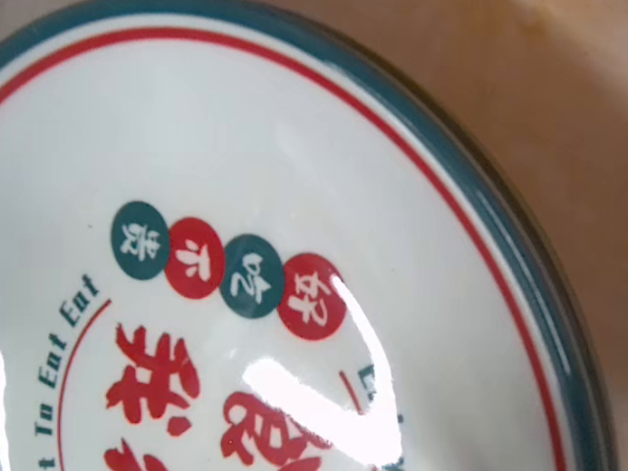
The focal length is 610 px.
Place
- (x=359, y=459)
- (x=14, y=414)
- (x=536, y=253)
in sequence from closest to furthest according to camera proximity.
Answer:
(x=536, y=253) < (x=359, y=459) < (x=14, y=414)

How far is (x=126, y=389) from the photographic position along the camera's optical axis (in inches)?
6.34

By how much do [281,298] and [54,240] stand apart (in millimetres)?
64

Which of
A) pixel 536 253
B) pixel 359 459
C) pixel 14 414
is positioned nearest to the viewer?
pixel 536 253

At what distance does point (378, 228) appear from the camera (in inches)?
4.68

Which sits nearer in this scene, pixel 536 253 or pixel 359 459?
pixel 536 253

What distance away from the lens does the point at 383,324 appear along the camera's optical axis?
0.124m

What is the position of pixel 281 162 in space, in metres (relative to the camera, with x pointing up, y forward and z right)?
(0.014, 0.130, -0.006)

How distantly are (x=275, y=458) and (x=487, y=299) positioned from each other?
0.220 feet

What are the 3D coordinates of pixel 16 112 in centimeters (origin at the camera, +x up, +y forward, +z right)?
(2.6, 15.7, -6.9)

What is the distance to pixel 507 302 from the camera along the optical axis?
4.03 inches

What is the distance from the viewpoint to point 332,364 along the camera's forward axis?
13.3 cm

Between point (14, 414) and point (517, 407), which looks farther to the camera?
point (14, 414)

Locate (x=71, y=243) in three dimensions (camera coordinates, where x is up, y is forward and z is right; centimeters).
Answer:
(-0.3, 16.2, -6.0)

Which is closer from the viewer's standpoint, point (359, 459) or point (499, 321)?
point (499, 321)

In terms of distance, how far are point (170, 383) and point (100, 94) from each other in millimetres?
65

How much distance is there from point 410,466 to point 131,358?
0.076 meters

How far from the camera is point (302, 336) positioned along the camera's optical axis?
136 mm

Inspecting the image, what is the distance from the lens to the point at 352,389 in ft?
0.431

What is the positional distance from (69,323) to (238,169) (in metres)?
0.066

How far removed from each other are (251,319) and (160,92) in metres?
0.050

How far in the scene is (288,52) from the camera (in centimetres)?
12.0

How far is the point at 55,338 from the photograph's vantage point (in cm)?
16.9
